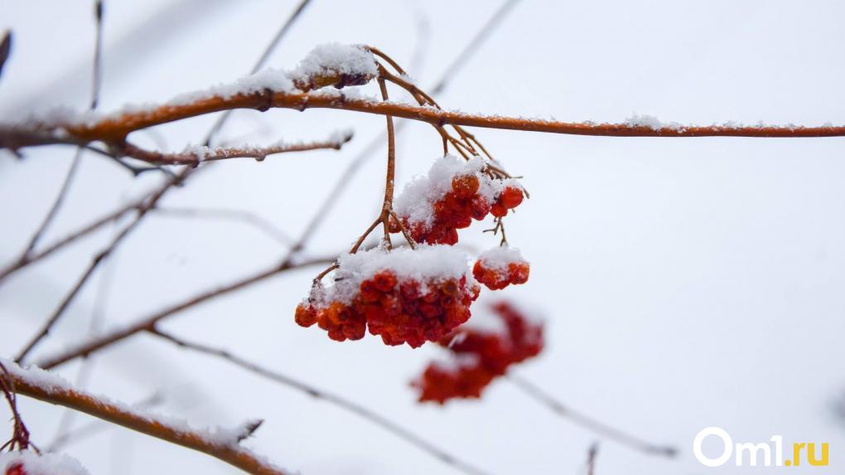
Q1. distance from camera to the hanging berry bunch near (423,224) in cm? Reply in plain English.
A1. 28.2 centimeters or so.

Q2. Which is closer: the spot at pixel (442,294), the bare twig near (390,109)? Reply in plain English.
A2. Should be the bare twig near (390,109).

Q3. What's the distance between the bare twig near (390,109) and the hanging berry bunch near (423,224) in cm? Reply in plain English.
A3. That's roughly 7.1 centimeters.

